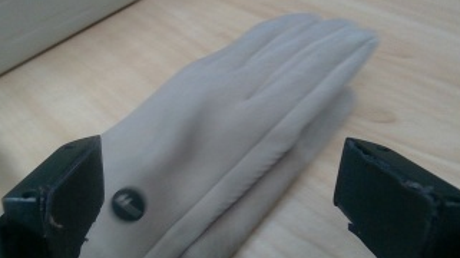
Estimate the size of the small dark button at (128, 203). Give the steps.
Real size ≈ 1.3 cm
Opposite edges: (128, 189), (128, 221)
Size in the image = 221 - 189 = 32 px
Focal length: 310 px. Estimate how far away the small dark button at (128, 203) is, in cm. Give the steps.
Depth = focal length × real size / size in the image = 310 × 1.3 / 32 = 12.6 cm
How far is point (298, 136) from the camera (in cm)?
16.0
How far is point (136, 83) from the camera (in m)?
0.22
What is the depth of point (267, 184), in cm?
15.8
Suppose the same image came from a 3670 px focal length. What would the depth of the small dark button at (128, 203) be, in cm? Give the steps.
Depth = focal length × real size / size in the image = 3670 × 1.3 / 32 = 149.1 cm
